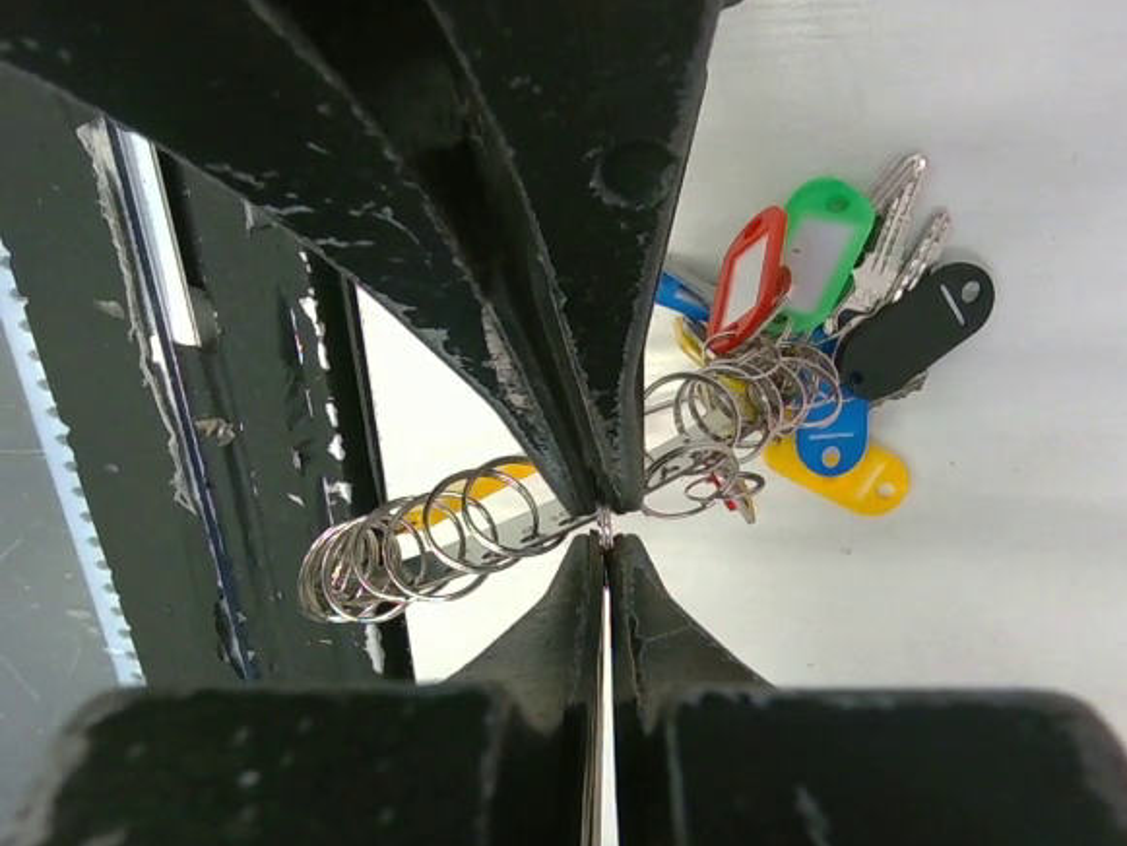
Question: need width of the black tag @ (916, 330)
Answer: About 0.8 in.

Question: Before I do anything, I need to know how wide the green tag @ (829, 214) is.
Answer: About 0.8 in.

Question: How long is the black tag @ (916, 330), as best you can tell?
Answer: About 1.9 in.

Question: Can you tell me whether the yellow tag @ (873, 489) or the green tag @ (829, 214) is closer to the camera?
Answer: The green tag.

